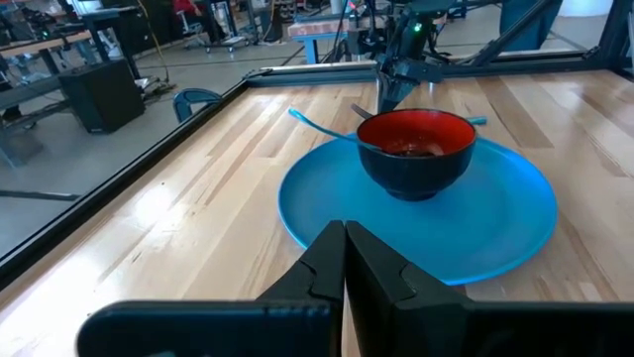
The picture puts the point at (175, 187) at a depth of 1.3 feet.
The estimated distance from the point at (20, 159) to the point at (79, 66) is 2.8 feet.
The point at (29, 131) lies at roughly 9.6 feet from the camera.
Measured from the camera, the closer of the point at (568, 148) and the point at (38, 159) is the point at (568, 148).
